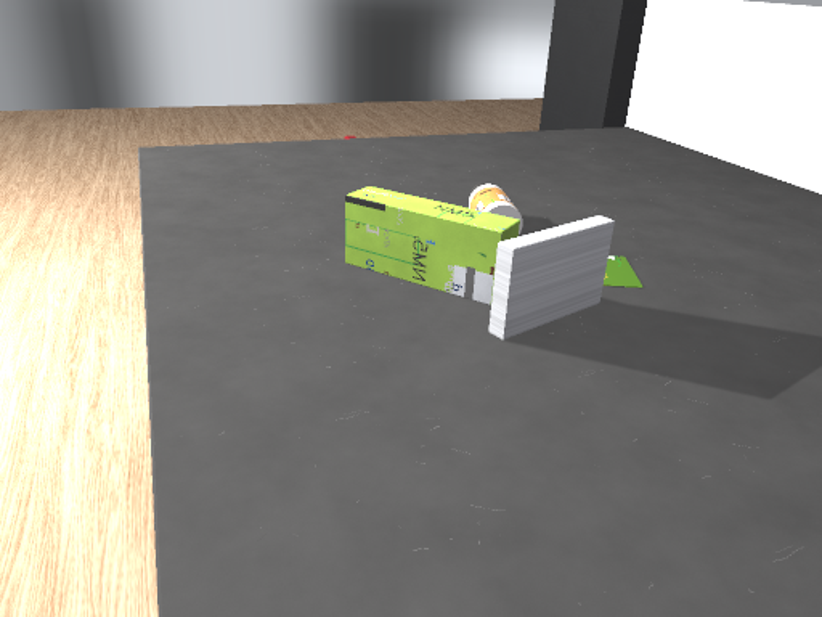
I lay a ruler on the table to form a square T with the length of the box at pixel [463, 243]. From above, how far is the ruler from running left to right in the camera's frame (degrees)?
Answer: 60
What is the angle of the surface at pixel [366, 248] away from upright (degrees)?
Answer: 0
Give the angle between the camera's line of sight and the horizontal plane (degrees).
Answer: 27
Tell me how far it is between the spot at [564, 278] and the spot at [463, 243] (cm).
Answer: 10.2
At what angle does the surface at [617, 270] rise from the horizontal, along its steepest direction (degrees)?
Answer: 0
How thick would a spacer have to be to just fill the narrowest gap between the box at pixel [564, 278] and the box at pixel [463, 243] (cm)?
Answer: 3.6
